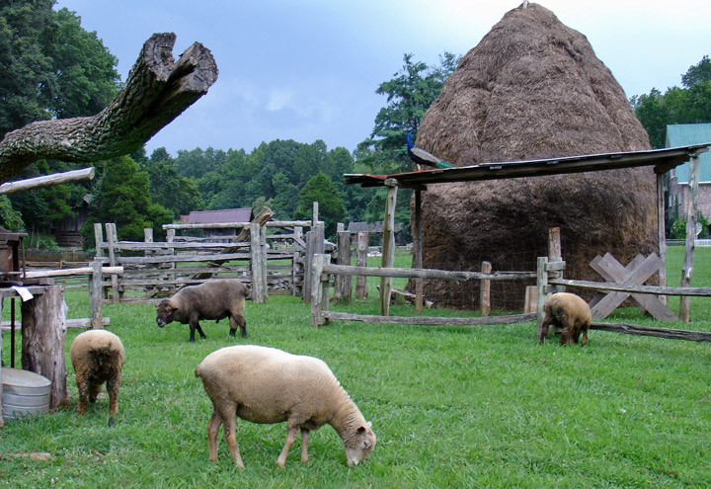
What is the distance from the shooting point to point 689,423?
5.13 m

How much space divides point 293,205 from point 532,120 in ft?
190

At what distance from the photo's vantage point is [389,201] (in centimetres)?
1127

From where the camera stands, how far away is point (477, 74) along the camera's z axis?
1455 centimetres

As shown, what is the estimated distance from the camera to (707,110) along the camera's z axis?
5122 centimetres

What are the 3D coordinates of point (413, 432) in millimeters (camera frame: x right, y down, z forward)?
(505, 1639, 4910)

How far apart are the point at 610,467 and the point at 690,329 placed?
6027 millimetres

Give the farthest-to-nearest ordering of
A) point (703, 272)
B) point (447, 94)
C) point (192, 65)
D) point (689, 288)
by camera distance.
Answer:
point (703, 272)
point (447, 94)
point (689, 288)
point (192, 65)

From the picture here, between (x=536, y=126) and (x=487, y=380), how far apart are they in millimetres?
8101

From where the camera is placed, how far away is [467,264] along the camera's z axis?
13.1 m

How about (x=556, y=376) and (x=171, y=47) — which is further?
(x=556, y=376)

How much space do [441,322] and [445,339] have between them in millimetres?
806

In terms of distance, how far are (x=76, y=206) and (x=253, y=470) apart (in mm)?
41753

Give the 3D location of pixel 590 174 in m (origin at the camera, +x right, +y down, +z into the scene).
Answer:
(5.08, -1.52, 12.16)

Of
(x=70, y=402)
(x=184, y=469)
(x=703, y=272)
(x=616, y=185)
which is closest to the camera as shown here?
(x=184, y=469)

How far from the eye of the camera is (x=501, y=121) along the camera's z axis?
13.3 m

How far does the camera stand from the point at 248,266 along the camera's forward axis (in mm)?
16719

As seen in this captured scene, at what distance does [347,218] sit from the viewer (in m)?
60.1

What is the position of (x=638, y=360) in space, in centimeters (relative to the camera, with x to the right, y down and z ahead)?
(372, 152, 738)

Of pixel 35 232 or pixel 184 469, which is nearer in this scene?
pixel 184 469

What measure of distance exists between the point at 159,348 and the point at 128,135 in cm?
556

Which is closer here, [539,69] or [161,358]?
[161,358]

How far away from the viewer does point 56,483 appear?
13.0 ft
